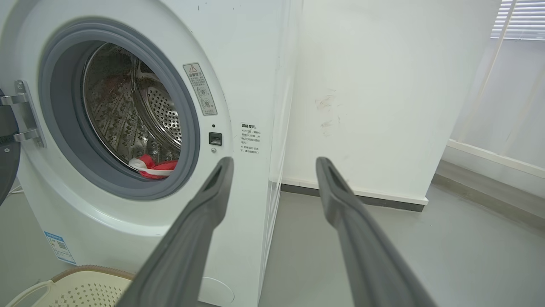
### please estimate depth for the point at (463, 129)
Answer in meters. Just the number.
1.292

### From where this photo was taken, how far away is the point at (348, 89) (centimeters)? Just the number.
85.1

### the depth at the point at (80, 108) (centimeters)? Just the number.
47.8

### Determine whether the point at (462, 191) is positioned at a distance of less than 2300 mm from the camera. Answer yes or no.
Yes

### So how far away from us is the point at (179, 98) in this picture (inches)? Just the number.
13.6

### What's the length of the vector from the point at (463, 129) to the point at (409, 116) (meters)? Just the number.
0.796

